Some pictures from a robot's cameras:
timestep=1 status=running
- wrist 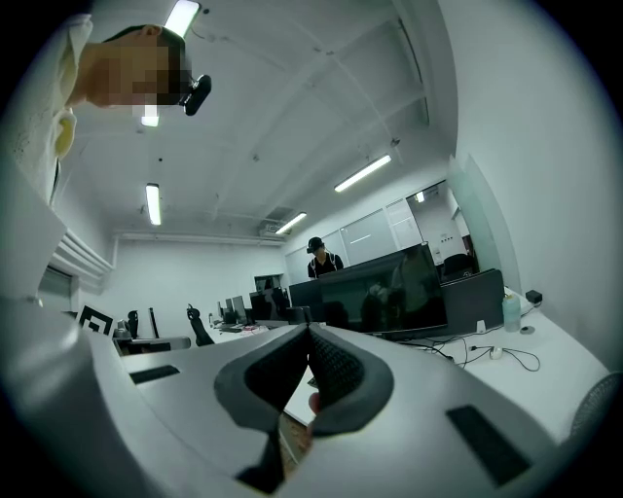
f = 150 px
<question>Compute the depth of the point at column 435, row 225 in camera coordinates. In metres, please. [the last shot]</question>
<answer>2.38</answer>
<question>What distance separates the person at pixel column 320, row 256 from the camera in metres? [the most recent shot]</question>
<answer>1.79</answer>
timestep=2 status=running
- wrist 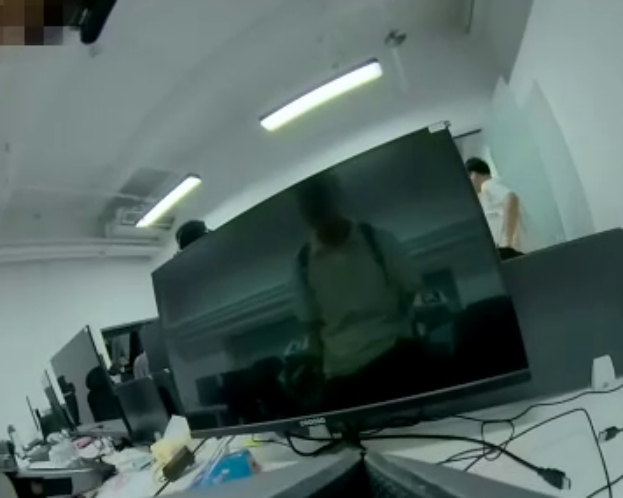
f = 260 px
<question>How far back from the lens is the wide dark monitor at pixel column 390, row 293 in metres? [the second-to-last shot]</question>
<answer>0.59</answer>
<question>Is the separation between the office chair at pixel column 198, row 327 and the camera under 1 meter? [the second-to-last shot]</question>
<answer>No</answer>
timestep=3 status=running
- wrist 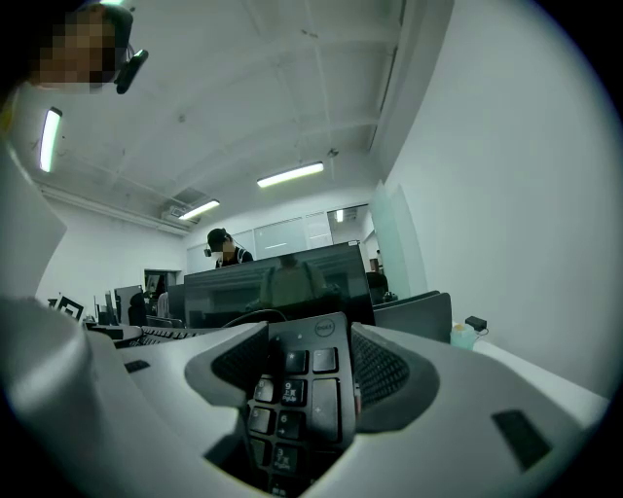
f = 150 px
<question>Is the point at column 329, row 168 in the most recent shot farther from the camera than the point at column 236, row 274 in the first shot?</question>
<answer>No</answer>
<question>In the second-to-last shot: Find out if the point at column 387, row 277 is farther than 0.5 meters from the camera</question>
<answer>No</answer>
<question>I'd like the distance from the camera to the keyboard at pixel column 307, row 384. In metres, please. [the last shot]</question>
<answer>0.08</answer>
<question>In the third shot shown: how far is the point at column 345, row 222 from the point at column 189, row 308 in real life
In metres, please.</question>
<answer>3.13</answer>
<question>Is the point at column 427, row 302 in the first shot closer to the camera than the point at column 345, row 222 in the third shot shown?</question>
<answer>Yes</answer>
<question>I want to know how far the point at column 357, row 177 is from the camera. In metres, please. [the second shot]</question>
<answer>0.37</answer>
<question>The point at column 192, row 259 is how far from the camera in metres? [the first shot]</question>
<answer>3.17</answer>
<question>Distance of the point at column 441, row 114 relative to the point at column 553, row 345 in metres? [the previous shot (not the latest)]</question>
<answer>3.01</answer>
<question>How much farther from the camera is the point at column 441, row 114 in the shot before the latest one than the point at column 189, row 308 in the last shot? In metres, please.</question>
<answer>2.21</answer>
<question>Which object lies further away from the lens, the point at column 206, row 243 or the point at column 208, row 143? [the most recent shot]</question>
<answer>point at column 206, row 243</answer>
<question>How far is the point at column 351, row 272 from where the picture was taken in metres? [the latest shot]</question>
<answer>0.35</answer>
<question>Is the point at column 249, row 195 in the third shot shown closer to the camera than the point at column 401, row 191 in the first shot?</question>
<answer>No</answer>
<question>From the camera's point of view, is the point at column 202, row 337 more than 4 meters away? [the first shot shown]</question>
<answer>No</answer>
